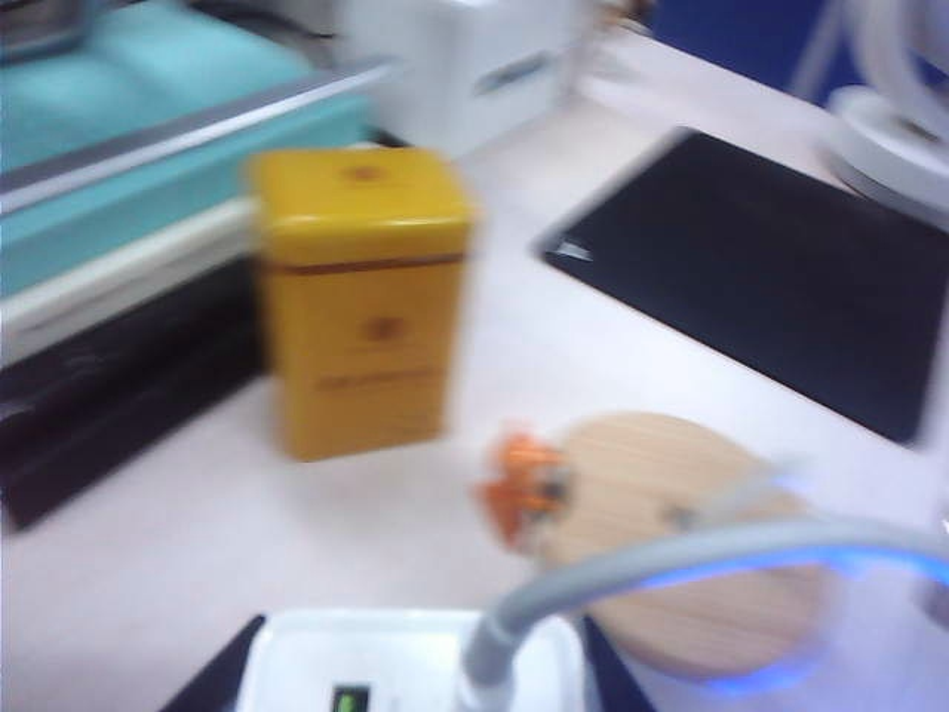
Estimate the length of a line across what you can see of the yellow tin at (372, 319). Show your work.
Physical size ≈ 14.1 cm
Edge pixels: (358, 150), (384, 445)
Apparent size = √((384 - 358)² + (445 - 150)²) = 296 px
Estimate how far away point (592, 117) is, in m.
0.68
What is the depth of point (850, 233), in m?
0.58
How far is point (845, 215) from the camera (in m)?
0.60
